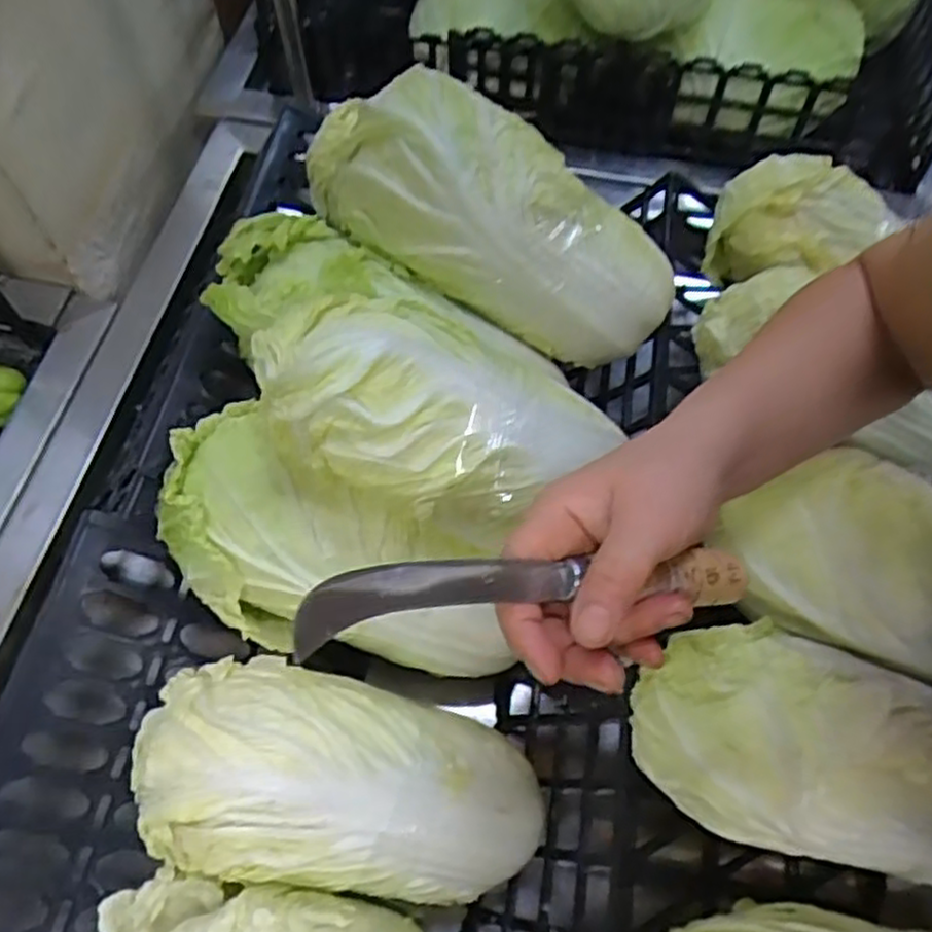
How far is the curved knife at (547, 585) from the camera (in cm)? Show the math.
Edge pixels: (294, 620), (737, 558)
True size across the line of sight ≈ 17.1 cm
Apparent size = √((737 - 294)² + (620 - 558)²) = 447 px
Focal length ≈ 770 px
Distance = focal length × true size / apparent size = 770 × 17.1 / 447 = 29.5 cm
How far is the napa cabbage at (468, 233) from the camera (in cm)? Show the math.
Edge pixels: (327, 115), (664, 318)
True size across the line of sight ≈ 25.9 cm
Apparent size = √((664 - 327)² + (318 - 115)²) = 393 px
Distance = focal length × true size / apparent size = 770 × 25.9 / 393 = 50.7 cm
